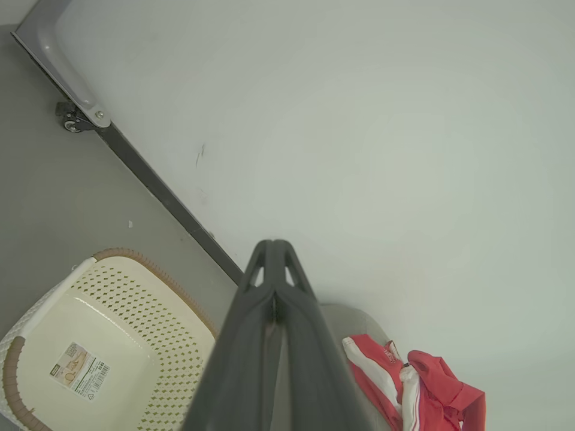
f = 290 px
1. When you look at this photo, can you tell me which of the two, pixel (184, 354) or pixel (348, 340), is positioned farther away from the camera that took it?
Pixel (348, 340).
2. Can you tell how far pixel (435, 271) is from the camera?
Approx. 73.0 cm.
3. In three-dimensional space, how far apart are pixel (507, 319) and pixel (435, 271)?
Approx. 26.7 cm.
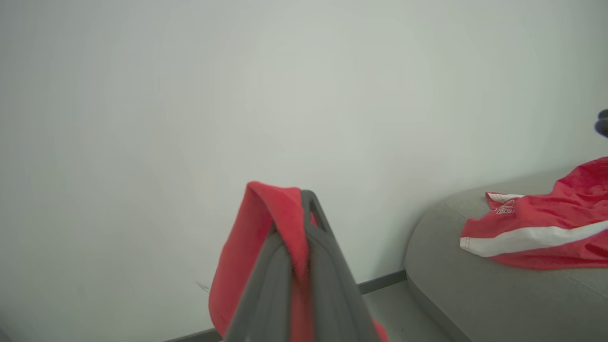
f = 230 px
4. When you look at this photo, can you tell me which of the two, pixel (74, 38) or pixel (394, 308), is positioned farther away from the camera that took it?
Pixel (394, 308).
5. Can you tell how far pixel (125, 240) is from the camera?
Approx. 38.4 cm.
6. In three-dimensional space, how far apart are pixel (125, 240) and pixel (394, 308)?
Approx. 68.2 cm.
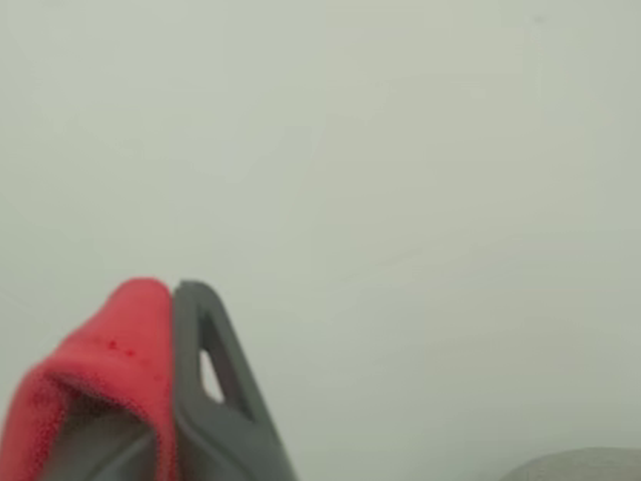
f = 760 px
7. Can you tell how far pixel (277, 258) is from the camera?
Approx. 57.1 cm.
8. In three-dimensional space, how far apart are pixel (277, 258) and pixel (226, 122)?
Approx. 10.4 cm.
